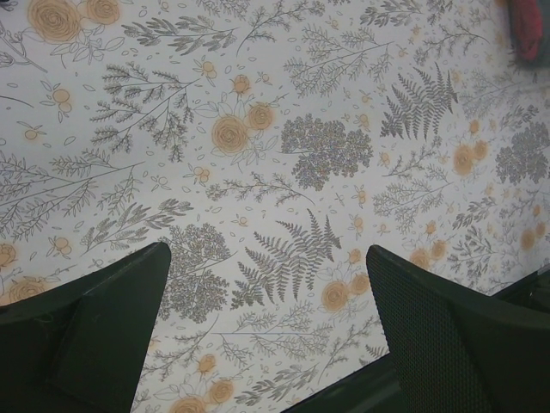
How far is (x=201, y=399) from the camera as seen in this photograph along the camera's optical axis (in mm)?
367

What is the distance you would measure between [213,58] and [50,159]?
183 millimetres

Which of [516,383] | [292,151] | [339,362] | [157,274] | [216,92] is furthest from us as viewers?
[339,362]

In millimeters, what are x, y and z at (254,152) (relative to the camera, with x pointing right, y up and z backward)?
(-15, 62, -371)

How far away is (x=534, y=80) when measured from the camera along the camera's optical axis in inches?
22.09

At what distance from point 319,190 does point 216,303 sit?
0.577 feet

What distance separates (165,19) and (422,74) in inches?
13.42

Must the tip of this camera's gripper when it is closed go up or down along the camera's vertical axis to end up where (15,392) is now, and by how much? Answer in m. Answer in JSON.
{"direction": "down", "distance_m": 0.017}

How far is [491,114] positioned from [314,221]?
0.36 meters

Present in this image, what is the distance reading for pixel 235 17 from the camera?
0.35 meters

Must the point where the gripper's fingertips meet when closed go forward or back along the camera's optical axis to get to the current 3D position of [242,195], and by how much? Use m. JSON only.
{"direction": "forward", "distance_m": 0.220}

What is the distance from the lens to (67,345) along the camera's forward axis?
76mm

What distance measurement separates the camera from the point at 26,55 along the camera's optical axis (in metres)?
0.28

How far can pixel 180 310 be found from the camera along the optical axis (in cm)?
35.1

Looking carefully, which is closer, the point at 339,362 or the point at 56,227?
the point at 56,227

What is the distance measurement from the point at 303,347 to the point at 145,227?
0.24 meters

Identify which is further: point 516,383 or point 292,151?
point 292,151

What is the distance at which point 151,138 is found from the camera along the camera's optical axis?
32.8cm

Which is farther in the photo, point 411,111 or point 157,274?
point 411,111

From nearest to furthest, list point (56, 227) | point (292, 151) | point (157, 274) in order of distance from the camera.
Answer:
point (157, 274), point (56, 227), point (292, 151)

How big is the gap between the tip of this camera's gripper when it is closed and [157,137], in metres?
0.23

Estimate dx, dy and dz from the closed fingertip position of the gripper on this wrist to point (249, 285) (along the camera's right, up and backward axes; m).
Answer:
(-0.020, -0.067, -0.231)

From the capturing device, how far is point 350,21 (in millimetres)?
408

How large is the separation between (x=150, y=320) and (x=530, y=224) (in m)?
0.69

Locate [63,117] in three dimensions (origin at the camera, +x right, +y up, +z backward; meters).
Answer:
(-0.182, 0.082, -0.297)

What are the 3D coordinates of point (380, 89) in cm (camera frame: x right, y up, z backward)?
(14.5, 15.5, -43.4)

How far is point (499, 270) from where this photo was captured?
562 mm
